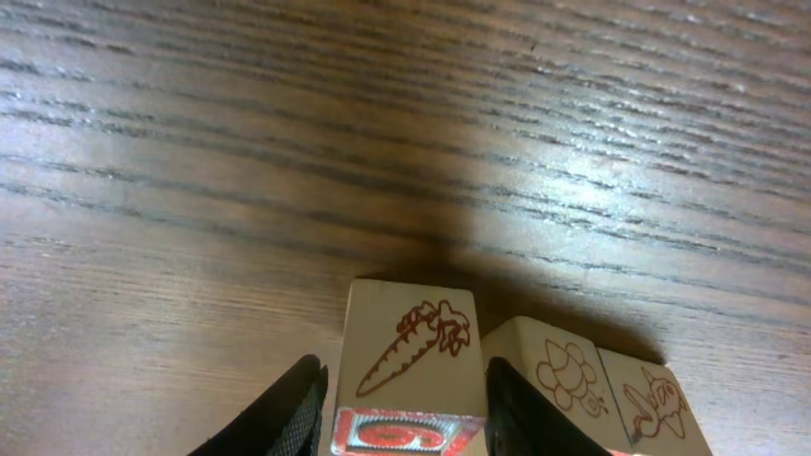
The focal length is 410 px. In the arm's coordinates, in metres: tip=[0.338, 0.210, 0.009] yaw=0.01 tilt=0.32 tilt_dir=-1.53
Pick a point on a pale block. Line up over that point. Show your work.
Pale block: at (412, 398)
Spot straight below the gripper: (401, 377)
Offset right in the image: about 0.002 m
Offset up in the image: about 0.011 m (measured parallel to the ground, though from here the point appears below the landing spot)
Image right, in the arm's axes = (cos(yaw), sin(yaw)) = (cos(0.01), sin(0.01)) = (1.000, 0.010)
Image up, in the arm's axes = (-sin(yaw), cos(yaw)) = (-0.010, 1.000)
Move = offset right * image right + offset up * image up = 0.002 * (1.000, 0.010) + 0.011 * (-0.010, 1.000) = (0.002, 0.011) m
Target = tip + move = (0.338, 0.210) + (0.002, 0.011) = (0.340, 0.221) m
Length of the move = sqrt(0.002^2 + 0.011^2) = 0.011 m
Lined up to begin with (within 0.02 m)? 0.011 < 0.02, so yes
